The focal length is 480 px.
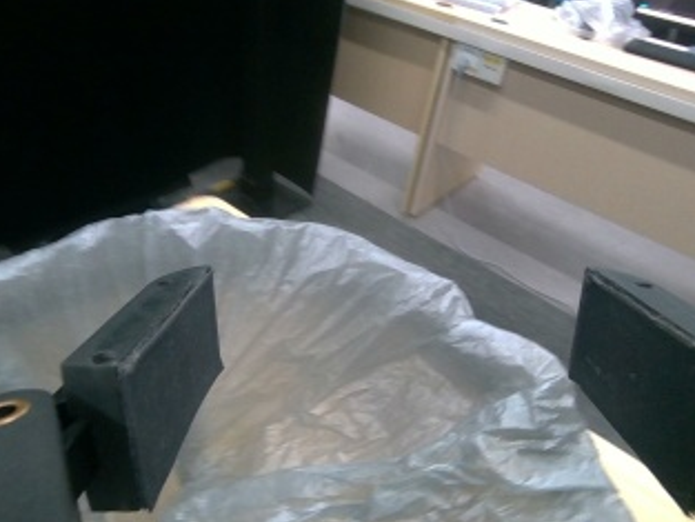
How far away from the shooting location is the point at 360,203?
189.3 cm

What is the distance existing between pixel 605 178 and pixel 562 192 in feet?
0.418

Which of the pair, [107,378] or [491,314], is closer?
[107,378]

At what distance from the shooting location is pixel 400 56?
5.225ft

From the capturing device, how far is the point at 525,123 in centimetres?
145.5

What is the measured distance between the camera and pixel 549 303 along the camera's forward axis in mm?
1596

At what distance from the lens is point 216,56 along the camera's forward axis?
141.4 centimetres

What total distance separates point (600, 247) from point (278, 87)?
4.494ft

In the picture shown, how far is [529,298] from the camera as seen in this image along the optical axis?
1.601 meters

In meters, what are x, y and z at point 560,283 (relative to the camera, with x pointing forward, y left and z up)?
(1.688, -0.748, -0.078)

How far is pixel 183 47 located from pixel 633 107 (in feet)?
4.002

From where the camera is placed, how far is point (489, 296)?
5.177ft

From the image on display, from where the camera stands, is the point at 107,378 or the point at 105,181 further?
the point at 105,181

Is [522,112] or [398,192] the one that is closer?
[522,112]

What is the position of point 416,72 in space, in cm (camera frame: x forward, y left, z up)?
(158.1, -22.6, 62.1)

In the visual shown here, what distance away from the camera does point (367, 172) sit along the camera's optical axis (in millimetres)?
2098

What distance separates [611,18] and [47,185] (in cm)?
168.7

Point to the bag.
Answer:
[347,360]
